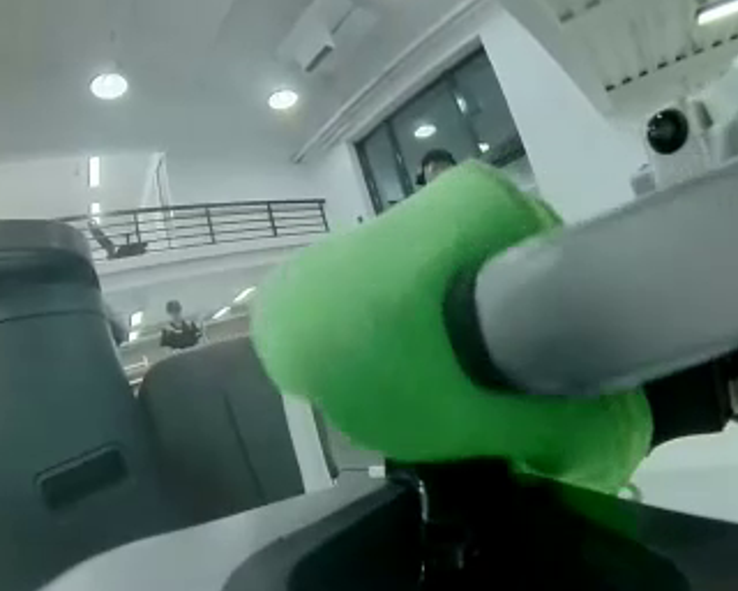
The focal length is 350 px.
Can you tell me whether pixel (586, 77) or the dark cylindrical soap dispenser at (460, 569) is closer to the camera?
(1) the dark cylindrical soap dispenser at (460, 569)
(2) pixel (586, 77)
=> (1) the dark cylindrical soap dispenser at (460, 569)
If you stretched a string from pixel (586, 77) straight to the dark cylindrical soap dispenser at (460, 569), how long would it be?
(1) 4.8 feet
(2) 13.1 feet
(3) 7.9 feet
(4) 21.6 feet
=> (2) 13.1 feet
how much further back is pixel (222, 271) compared to pixel (716, 384)
(1) 18.0 feet
(2) 35.9 feet
=> (1) 18.0 feet
